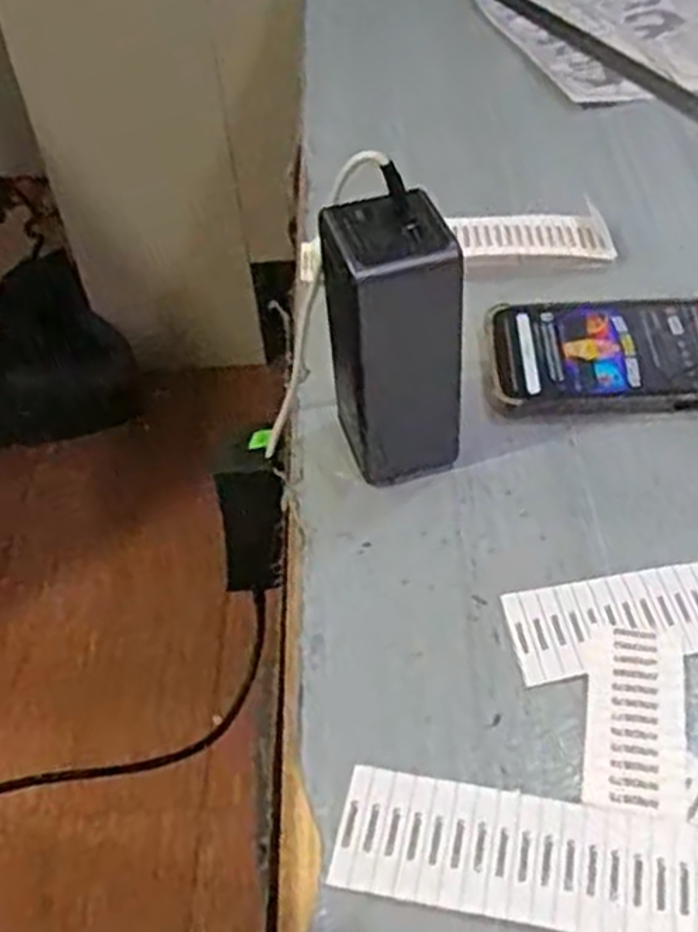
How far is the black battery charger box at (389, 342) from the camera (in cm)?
43.4
